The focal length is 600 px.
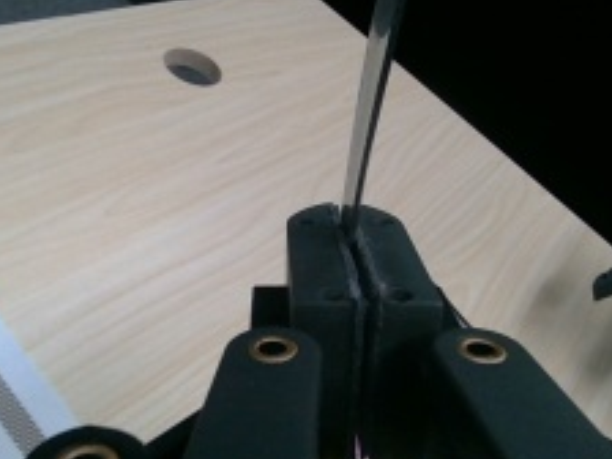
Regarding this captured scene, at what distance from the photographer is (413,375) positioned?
0.083 metres

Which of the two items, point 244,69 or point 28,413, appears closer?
point 28,413

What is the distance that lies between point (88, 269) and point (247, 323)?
0.094 m

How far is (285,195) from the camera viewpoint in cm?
43.3

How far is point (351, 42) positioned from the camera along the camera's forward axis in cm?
63.4

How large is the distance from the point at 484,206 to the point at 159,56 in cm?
31.1

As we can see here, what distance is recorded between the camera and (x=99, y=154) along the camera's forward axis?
1.249 feet

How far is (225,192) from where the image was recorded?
409mm

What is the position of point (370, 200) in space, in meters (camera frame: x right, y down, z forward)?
(0.050, -0.023, 0.472)

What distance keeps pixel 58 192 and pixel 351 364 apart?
1.013ft

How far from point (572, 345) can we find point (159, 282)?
32.0 cm

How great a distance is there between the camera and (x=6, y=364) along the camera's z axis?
27.3 centimetres

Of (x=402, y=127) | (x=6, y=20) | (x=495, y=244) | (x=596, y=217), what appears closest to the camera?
(x=495, y=244)

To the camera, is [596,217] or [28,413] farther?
[596,217]

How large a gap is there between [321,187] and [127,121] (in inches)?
5.93

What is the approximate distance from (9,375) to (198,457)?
0.255 m

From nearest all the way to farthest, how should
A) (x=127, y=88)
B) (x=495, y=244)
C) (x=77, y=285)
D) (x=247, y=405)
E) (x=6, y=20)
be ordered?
1. (x=247, y=405)
2. (x=77, y=285)
3. (x=127, y=88)
4. (x=495, y=244)
5. (x=6, y=20)

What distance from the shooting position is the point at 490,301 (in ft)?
1.494

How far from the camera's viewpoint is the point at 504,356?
0.234 feet

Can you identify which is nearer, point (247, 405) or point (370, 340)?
point (247, 405)

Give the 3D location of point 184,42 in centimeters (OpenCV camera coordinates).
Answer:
(-10.5, -16.2, 50.4)

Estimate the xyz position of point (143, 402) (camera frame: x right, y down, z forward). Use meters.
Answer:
(-0.080, 0.085, 0.290)

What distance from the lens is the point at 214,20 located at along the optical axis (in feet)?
1.799
